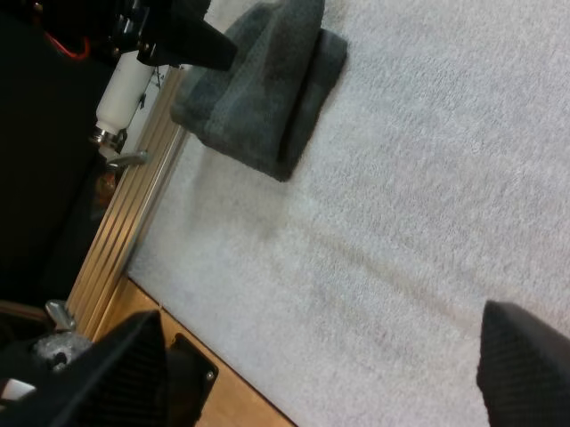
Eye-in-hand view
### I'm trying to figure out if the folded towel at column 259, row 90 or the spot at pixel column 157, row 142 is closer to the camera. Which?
folded towel at column 259, row 90

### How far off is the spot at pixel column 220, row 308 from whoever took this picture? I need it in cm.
54.9

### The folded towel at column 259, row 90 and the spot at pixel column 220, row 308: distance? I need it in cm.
22.0

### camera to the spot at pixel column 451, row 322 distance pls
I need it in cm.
39.4

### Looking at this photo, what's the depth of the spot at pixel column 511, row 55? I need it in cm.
41.5

